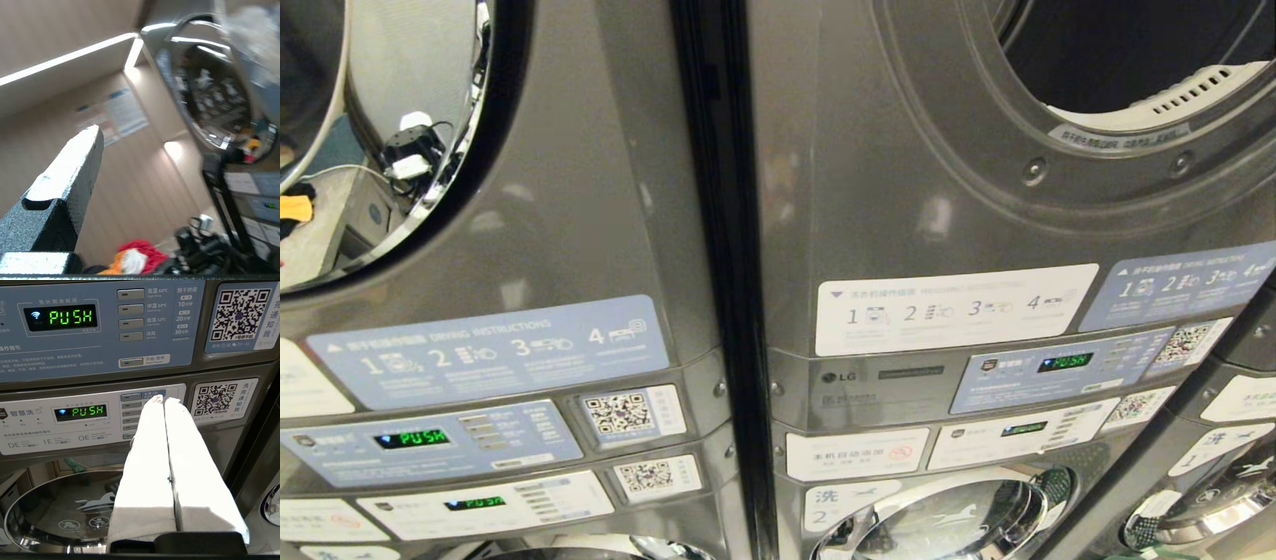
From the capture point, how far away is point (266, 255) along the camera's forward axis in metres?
1.07

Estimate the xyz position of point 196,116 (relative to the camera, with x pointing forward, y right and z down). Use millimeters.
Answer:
(1074, 244, -102)

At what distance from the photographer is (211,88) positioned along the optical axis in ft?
2.97

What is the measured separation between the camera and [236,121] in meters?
0.85

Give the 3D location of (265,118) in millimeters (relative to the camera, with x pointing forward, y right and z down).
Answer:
(720, 378, -66)

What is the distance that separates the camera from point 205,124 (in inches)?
40.72

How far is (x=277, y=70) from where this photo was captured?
61.7cm

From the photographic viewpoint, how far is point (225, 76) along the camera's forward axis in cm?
80.8

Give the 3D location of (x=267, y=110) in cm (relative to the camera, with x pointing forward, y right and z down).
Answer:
(70.5, 37.6, -8.8)

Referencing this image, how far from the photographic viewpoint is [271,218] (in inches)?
35.53

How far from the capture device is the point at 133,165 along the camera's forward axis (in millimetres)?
2121

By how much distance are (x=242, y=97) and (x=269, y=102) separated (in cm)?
10.7

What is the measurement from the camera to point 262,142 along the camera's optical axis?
0.78 meters

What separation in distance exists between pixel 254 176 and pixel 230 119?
22.8 cm

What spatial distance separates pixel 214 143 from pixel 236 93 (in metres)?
0.29
